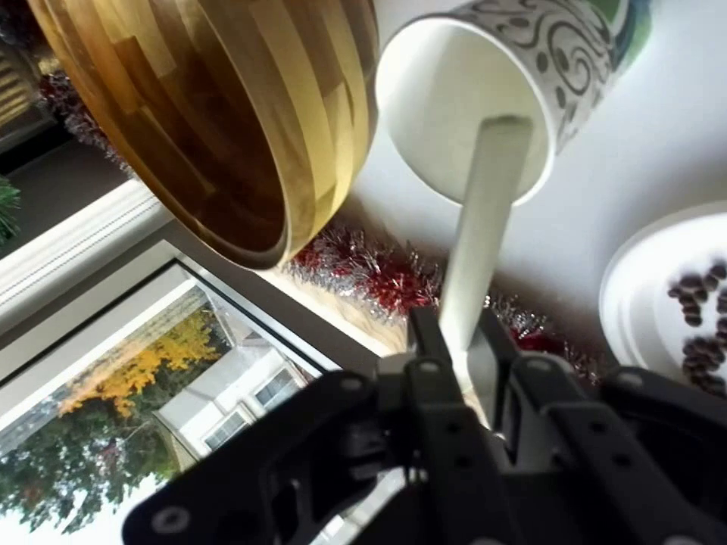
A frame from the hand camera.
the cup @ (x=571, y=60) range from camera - 0.21 m
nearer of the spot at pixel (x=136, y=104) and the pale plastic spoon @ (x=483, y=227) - the pale plastic spoon @ (x=483, y=227)
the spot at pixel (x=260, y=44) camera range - 0.26 m
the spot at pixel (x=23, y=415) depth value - 0.94 m
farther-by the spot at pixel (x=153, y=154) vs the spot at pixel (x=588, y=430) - 0.40 m
